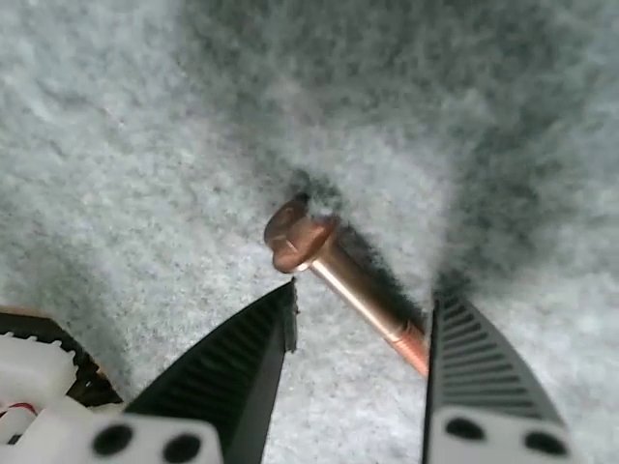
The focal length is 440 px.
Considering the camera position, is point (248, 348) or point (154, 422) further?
point (248, 348)

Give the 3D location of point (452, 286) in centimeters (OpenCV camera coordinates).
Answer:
(4.5, 1.7, 13.8)

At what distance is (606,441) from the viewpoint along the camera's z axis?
0.152m

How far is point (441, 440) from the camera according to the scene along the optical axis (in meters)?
0.075

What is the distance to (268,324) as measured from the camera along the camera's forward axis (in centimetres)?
11.6

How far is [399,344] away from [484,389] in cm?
6.0

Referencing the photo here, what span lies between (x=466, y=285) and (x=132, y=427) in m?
0.101

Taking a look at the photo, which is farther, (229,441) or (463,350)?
(463,350)

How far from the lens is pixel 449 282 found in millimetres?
137

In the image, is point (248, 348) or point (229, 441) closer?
point (229, 441)

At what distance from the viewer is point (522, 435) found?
7.5 centimetres

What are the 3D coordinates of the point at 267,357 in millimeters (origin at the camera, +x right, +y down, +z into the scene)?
(-11, 31, 107)

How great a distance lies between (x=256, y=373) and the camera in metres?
0.099

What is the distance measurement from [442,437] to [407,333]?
72 mm

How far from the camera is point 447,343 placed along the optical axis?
10.3 centimetres

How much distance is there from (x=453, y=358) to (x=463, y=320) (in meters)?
0.016

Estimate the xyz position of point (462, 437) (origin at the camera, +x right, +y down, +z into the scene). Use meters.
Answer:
(0.026, 0.036, 0.076)

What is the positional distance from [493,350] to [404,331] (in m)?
0.048

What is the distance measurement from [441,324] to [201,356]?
0.194 ft

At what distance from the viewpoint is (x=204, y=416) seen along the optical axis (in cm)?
8.5

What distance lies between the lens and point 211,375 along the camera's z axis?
96mm
